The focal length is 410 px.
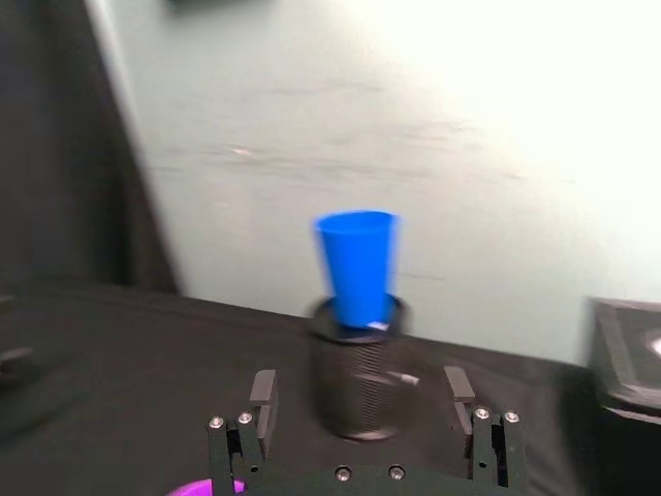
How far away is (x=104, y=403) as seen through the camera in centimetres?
40.6

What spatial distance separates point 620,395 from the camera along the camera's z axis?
23.1 centimetres

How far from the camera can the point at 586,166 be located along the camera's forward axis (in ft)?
1.839

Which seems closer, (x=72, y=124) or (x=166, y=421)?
(x=166, y=421)

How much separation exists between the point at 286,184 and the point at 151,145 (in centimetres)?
38.0

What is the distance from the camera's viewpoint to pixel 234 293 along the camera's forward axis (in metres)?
0.997

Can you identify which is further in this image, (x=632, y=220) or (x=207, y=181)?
(x=207, y=181)

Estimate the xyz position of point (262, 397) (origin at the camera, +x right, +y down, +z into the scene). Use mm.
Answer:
(-24, 54, 148)

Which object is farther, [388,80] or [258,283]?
[258,283]

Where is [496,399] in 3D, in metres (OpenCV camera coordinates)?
(0.149, 0.135, 0.362)

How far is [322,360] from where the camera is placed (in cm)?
32.4

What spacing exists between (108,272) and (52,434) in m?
0.601

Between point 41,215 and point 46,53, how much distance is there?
0.997ft

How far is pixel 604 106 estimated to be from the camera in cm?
52.8

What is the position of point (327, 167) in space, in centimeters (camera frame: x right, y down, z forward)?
(-0.3, -14.9, 75.2)

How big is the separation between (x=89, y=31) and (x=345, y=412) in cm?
91.2

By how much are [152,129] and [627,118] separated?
0.898 metres

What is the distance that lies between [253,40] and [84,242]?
0.539m

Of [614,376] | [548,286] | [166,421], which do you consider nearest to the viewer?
[614,376]

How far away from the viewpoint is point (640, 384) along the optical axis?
23.8 cm

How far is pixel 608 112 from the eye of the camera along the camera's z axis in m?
0.527

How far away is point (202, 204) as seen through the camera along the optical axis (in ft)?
3.080

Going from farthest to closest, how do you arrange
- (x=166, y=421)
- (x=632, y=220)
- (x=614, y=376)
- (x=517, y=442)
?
1. (x=632, y=220)
2. (x=166, y=421)
3. (x=614, y=376)
4. (x=517, y=442)
